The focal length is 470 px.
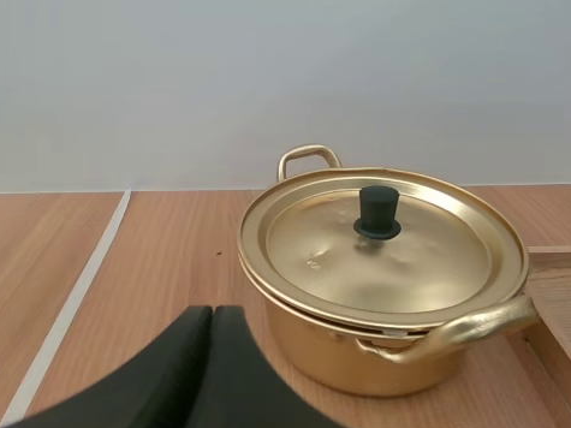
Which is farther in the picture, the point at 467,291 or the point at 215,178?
the point at 215,178

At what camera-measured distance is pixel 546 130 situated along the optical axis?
480 millimetres

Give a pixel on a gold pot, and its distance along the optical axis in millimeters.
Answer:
[382, 275], 257 millimeters

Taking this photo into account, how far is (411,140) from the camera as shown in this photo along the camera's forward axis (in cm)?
48.0

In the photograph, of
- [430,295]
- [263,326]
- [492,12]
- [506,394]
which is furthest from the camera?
[492,12]

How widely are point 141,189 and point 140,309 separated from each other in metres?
0.19

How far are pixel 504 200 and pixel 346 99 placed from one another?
19.0 cm

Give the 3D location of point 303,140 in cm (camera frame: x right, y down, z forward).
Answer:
(1.8, -7.5, 47.6)

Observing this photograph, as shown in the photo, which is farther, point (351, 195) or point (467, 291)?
point (351, 195)

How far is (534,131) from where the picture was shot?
480mm

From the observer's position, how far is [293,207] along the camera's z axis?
32.7 cm

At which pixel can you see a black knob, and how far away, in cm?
(376, 212), 27.7 cm

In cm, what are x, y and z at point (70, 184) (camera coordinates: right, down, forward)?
(-23.2, -3.2, 49.3)

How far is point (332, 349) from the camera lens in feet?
0.82

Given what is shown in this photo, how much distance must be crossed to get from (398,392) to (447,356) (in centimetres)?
3.6

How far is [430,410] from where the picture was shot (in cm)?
27.0

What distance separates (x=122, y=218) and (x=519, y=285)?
34.8 centimetres

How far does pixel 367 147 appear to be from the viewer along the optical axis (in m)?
0.48

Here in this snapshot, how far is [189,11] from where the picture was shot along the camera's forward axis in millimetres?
406
